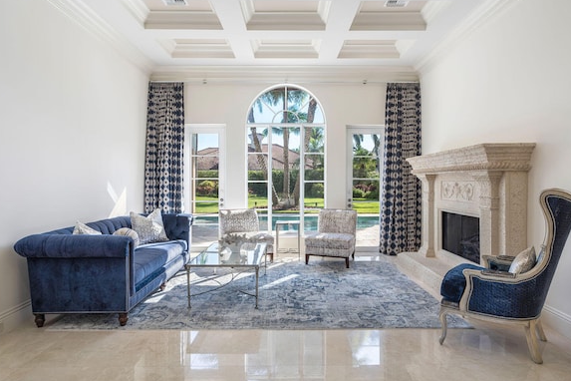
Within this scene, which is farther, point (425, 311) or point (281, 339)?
point (425, 311)

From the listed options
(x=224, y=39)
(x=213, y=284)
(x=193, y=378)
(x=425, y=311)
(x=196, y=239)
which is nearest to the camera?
(x=193, y=378)

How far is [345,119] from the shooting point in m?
6.21

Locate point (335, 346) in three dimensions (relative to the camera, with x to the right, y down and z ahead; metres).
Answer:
(0.40, 1.26, 2.78)

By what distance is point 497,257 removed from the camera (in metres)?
3.20

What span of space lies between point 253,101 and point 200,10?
1946 millimetres

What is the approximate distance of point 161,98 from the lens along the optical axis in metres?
6.08

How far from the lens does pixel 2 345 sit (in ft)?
9.26

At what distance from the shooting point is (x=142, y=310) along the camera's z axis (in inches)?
140

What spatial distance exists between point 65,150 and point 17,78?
885 mm

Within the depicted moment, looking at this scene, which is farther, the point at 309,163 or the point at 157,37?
the point at 309,163

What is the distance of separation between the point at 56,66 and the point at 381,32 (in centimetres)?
401

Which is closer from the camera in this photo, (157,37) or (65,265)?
(65,265)

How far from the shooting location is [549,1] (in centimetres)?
307

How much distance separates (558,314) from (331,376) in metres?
2.20

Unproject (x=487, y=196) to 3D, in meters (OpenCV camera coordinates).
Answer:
(2.16, 0.07, 3.63)

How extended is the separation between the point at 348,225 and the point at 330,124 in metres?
1.89

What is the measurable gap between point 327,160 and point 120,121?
3.47 meters

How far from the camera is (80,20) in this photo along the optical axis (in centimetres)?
401

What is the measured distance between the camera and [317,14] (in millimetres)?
4536

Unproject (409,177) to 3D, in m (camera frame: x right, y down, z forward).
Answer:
(2.19, -0.24, 6.03)

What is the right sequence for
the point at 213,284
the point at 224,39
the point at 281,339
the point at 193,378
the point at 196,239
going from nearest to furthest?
the point at 193,378, the point at 281,339, the point at 213,284, the point at 224,39, the point at 196,239

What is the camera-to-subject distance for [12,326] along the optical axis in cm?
313
